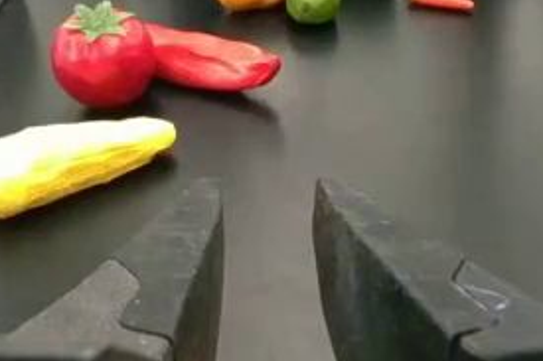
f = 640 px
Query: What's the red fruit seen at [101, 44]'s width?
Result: Looks like 6.9 centimetres.
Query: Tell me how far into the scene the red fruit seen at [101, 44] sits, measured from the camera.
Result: Its depth is about 41.2 centimetres.
